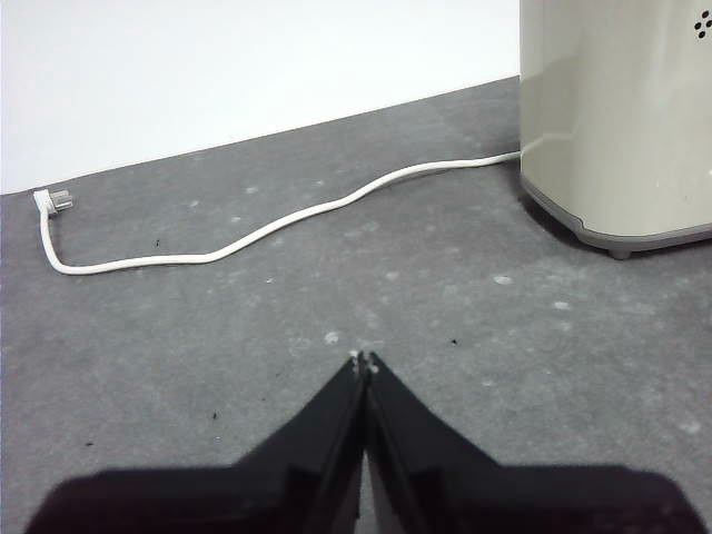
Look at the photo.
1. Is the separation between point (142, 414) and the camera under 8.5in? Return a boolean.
false
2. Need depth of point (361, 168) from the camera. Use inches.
22.2
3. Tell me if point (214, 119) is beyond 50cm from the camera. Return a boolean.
true
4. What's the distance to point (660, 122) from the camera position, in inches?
11.2
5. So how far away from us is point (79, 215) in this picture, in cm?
59.2
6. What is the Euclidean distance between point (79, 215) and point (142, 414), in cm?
38.2
